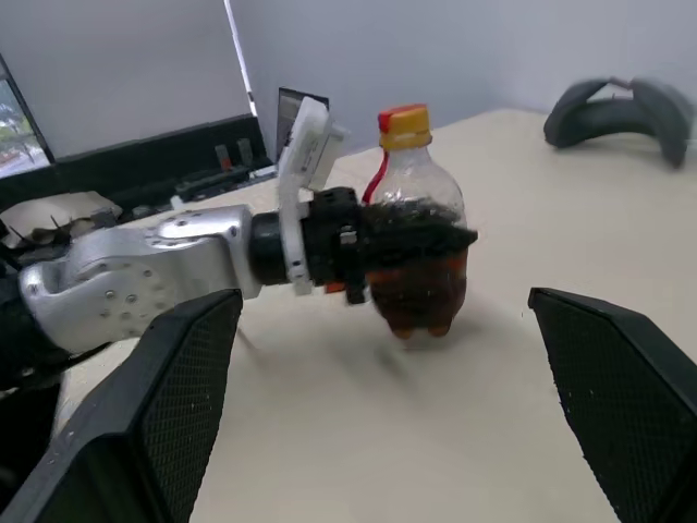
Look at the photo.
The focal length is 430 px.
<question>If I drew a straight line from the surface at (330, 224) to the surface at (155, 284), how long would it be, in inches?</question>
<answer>Best guess: 4.0in.</answer>
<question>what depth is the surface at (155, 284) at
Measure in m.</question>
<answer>0.235m or so.</answer>
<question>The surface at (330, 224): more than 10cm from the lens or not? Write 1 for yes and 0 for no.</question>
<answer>1</answer>
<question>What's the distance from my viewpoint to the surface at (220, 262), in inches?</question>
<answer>Its depth is about 9.7in.</answer>
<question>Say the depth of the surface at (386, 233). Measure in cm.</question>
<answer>Somewhere near 24.0cm.</answer>
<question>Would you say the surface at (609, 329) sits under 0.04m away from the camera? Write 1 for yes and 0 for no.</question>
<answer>0</answer>
